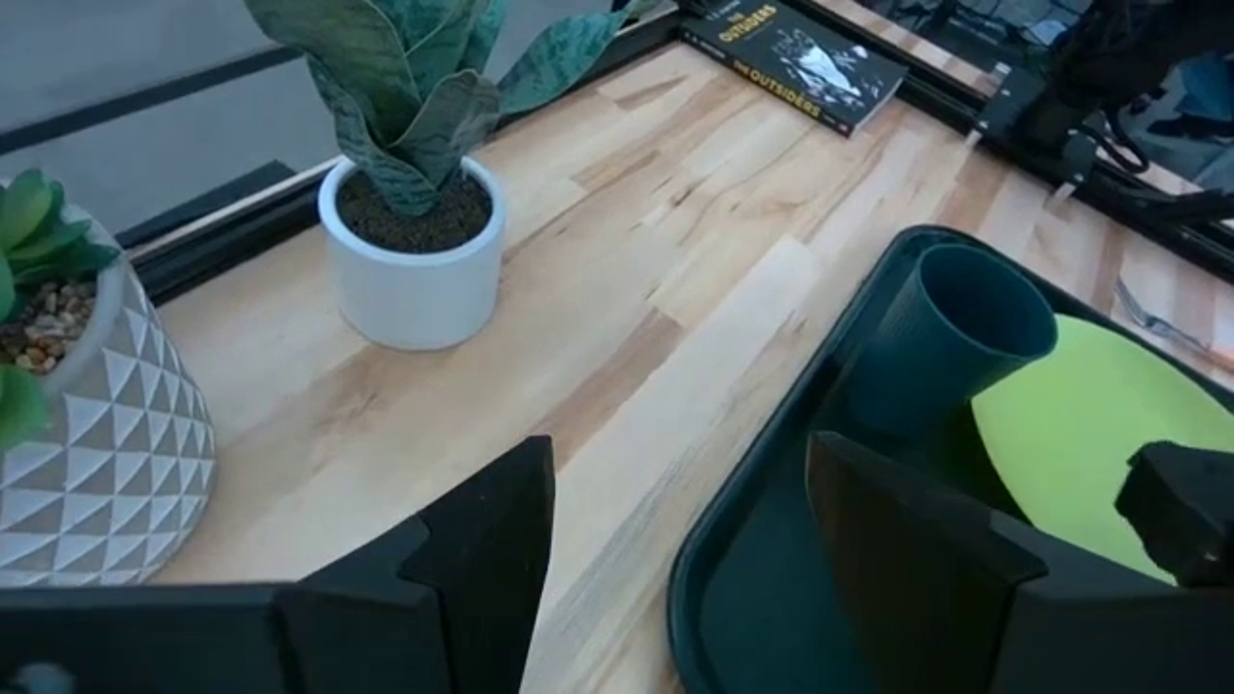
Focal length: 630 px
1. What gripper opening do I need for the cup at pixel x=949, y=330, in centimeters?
7.0 centimeters
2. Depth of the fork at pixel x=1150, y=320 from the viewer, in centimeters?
55.3 centimeters
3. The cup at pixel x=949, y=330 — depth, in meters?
0.316 meters
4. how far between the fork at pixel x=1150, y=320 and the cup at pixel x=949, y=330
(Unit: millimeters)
388 millimeters
